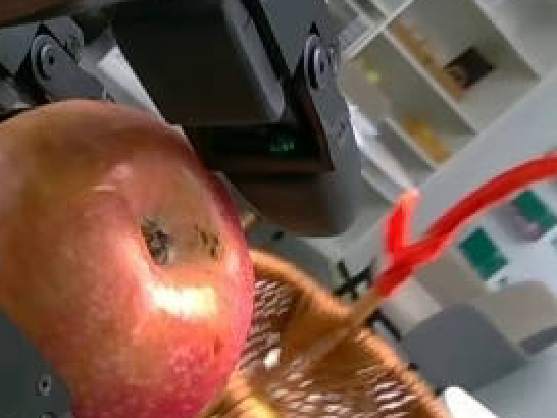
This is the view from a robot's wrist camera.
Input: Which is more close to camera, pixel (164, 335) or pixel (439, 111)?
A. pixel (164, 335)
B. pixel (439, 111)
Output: A.
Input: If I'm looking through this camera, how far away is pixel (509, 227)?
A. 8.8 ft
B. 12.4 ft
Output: B.
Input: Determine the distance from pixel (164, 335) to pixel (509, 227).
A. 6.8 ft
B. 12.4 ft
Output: B.
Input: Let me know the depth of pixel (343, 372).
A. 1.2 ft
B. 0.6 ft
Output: A.
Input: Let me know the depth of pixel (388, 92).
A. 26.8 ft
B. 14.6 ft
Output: B.
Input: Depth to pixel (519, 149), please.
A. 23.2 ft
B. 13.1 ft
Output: B.
